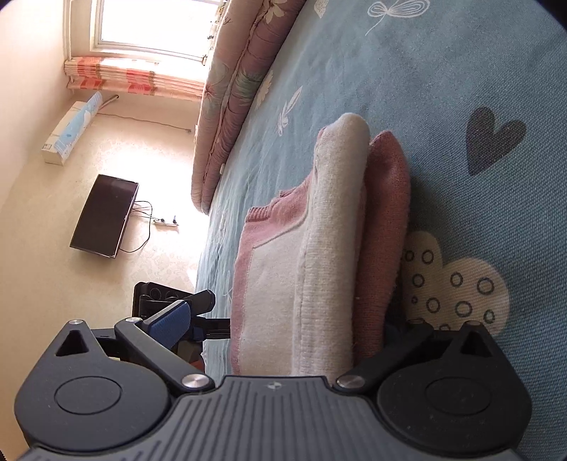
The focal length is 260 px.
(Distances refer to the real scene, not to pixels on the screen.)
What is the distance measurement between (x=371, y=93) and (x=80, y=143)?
2997mm

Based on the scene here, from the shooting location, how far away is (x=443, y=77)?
0.393ft

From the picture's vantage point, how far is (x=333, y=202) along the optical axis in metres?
0.116

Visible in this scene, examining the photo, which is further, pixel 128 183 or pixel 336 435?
pixel 128 183

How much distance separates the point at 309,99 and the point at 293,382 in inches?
15.14

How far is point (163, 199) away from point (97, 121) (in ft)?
4.527

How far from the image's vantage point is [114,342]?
0.261 ft

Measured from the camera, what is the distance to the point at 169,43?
197.5 cm

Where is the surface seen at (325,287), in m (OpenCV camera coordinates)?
(0.022, 0.019, 0.112)

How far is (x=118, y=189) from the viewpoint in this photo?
6.532ft

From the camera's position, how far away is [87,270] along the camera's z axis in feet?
5.715

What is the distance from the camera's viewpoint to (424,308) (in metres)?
0.122

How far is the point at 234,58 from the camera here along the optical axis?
77.2 centimetres

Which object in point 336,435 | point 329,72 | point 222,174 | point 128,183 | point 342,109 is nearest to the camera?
point 336,435

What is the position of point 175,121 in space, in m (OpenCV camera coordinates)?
(-1.131, -1.380, 2.610)

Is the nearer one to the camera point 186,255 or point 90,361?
point 90,361

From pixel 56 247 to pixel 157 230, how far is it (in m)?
0.979

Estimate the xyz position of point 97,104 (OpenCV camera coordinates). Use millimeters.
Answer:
(-1971, -1537, 2112)

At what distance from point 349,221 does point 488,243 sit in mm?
68

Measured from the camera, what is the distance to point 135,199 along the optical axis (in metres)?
2.055

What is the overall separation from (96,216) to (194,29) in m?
1.997

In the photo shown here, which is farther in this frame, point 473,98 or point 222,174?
point 222,174

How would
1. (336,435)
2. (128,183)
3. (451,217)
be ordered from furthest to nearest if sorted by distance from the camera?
1. (128,183)
2. (451,217)
3. (336,435)
